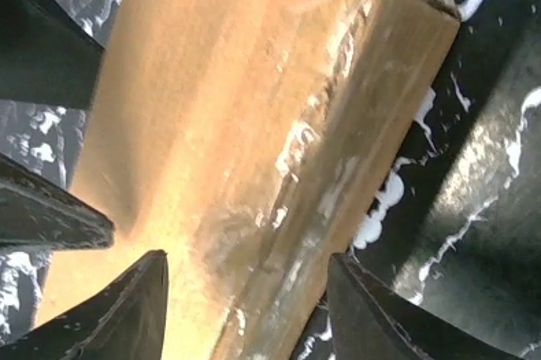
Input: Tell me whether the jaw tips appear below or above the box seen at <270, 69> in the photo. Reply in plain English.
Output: The jaw tips appear below the box seen at <270, 69> in the photo.
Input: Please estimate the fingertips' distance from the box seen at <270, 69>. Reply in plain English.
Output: roughly 5.3 centimeters
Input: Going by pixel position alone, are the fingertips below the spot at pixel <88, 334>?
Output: no
